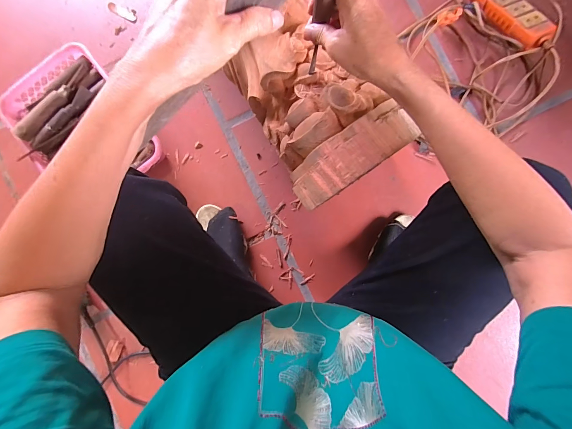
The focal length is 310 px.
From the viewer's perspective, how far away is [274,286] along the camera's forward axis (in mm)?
703

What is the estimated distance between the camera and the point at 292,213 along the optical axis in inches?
27.60

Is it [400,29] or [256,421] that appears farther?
[400,29]

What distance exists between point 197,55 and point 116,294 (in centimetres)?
29.1

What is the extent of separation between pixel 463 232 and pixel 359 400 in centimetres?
20.6

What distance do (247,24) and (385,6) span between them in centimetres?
60.9

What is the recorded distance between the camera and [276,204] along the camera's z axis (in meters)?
0.70

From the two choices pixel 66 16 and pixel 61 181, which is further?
pixel 66 16

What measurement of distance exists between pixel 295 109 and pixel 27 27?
0.79m

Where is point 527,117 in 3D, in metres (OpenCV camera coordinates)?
(0.535, -0.217, 0.648)

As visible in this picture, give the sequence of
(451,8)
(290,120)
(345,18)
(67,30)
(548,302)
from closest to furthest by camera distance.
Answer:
1. (548,302)
2. (345,18)
3. (290,120)
4. (451,8)
5. (67,30)

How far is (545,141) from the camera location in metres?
0.67

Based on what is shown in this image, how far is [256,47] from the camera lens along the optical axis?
454mm

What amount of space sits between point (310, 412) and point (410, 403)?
0.09 m

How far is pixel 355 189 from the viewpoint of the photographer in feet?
2.24

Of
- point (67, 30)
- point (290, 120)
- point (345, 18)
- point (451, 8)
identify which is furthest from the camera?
point (67, 30)

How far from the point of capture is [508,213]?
270 mm

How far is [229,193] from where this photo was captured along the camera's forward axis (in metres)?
0.72

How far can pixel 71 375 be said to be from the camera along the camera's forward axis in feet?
0.76

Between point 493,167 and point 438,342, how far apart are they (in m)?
0.24

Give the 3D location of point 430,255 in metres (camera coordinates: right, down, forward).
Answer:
(0.178, 0.049, 0.372)

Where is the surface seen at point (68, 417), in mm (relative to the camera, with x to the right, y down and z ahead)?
(-137, 128, 206)

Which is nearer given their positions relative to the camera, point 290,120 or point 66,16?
point 290,120
